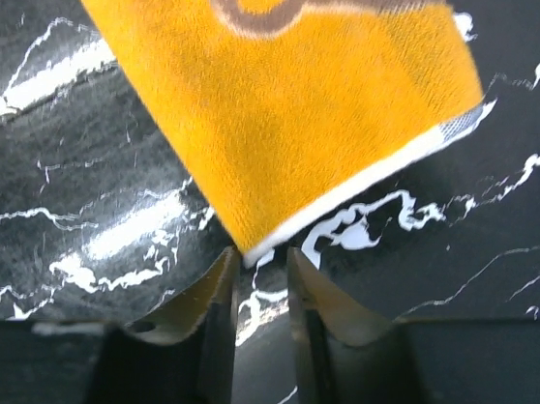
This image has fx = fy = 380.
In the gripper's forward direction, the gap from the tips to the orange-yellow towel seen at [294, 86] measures 0.046 m.
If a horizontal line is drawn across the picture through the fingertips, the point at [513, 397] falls below it.
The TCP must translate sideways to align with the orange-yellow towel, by 0.012 m right.
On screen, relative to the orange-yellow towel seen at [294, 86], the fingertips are lower.
